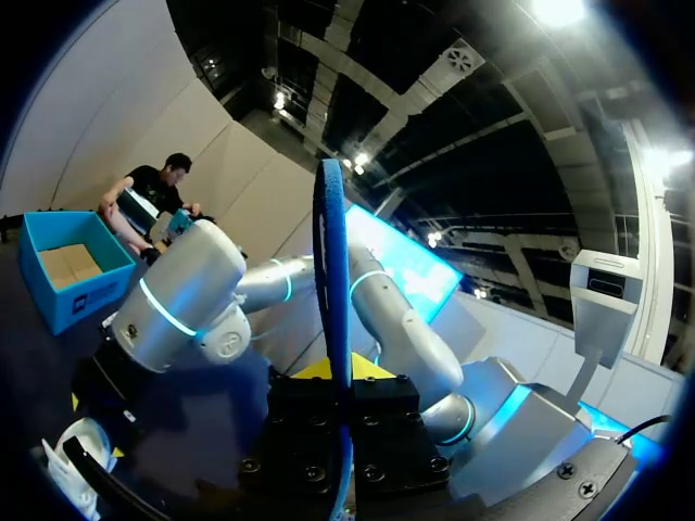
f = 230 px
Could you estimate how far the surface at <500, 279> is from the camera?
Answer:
5.52 m
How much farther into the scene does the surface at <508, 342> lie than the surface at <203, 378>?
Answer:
1.24 m
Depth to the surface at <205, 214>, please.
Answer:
2.08 m
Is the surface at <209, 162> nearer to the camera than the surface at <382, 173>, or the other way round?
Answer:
the surface at <209, 162>
